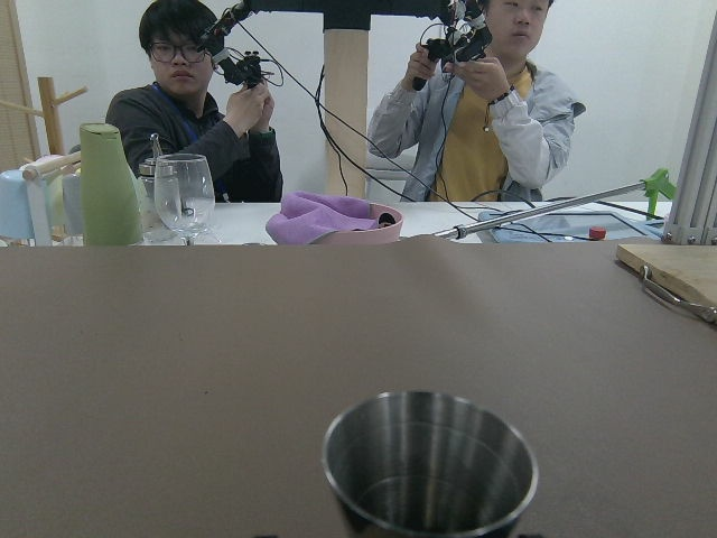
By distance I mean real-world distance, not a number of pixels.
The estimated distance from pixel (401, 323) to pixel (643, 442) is 20 cm.
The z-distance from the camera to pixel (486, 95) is 117 cm.
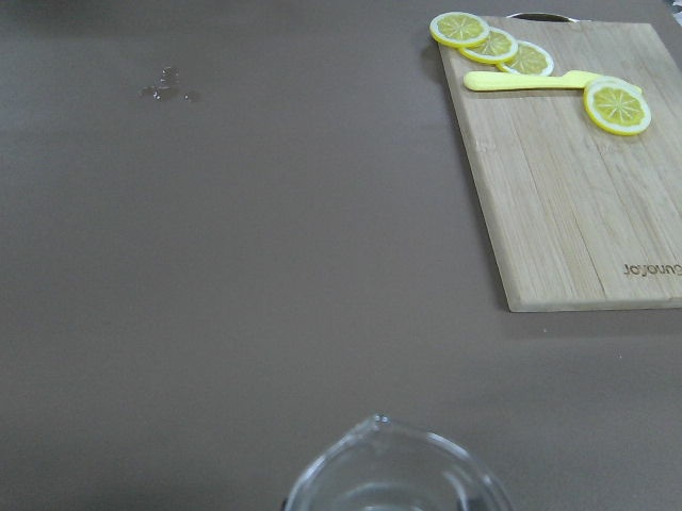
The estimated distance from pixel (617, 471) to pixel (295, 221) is 27 cm.
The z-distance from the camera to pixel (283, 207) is 38 cm.
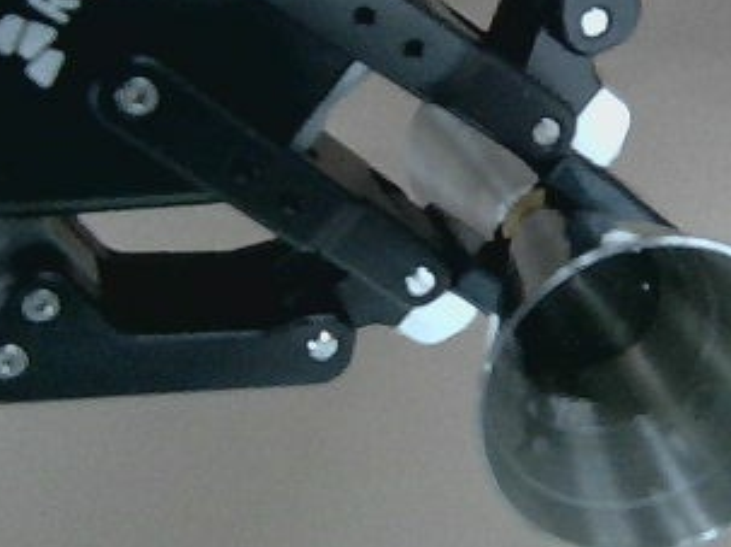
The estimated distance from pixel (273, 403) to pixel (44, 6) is 22 cm.
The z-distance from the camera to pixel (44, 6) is 14 cm.
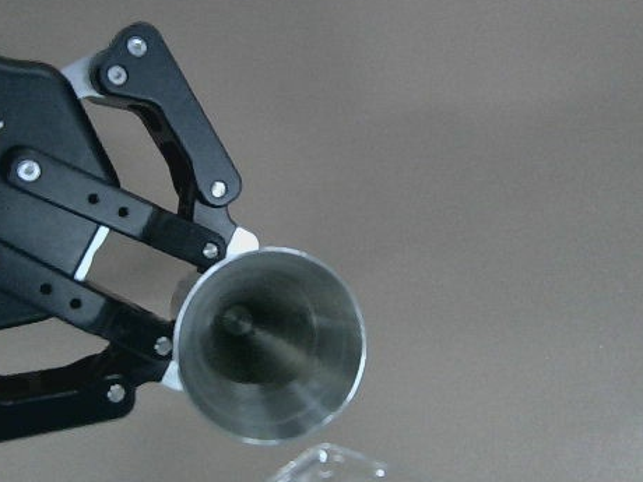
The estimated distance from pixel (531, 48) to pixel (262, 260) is 26 cm.
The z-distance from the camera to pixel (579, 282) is 34 cm.
